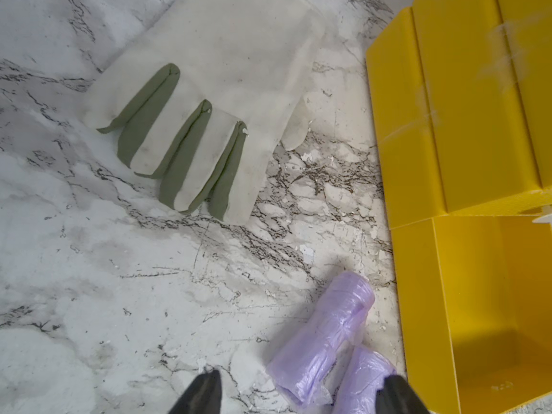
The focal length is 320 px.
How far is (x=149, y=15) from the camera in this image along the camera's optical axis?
29.0cm

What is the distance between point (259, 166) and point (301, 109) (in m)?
0.077

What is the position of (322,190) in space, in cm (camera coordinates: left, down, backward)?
(-4.7, -1.5, -31.7)

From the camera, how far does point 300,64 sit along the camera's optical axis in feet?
1.040

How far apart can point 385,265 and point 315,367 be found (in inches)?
5.16

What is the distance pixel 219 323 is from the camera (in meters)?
0.257

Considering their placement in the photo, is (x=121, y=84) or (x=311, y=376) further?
(x=121, y=84)

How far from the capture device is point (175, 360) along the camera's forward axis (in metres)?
0.241

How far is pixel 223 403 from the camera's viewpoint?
0.808 feet

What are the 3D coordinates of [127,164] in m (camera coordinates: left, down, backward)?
(0.110, -0.030, -0.249)

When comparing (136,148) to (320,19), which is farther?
(320,19)

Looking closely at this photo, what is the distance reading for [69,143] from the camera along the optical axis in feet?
0.807

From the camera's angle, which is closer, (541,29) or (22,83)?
(541,29)

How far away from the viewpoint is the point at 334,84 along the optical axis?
353mm

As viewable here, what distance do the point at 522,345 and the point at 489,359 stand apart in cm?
5.3

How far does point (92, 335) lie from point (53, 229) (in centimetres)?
7.3

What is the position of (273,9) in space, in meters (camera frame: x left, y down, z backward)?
(0.002, -0.193, -0.336)

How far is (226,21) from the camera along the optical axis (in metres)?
0.312

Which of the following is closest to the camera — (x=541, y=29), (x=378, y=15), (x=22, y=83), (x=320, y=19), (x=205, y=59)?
(x=541, y=29)

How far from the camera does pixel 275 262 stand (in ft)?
0.932

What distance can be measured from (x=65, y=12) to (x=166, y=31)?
0.074m

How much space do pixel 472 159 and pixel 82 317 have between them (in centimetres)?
30.1

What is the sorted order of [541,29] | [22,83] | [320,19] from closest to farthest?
[541,29] < [22,83] < [320,19]
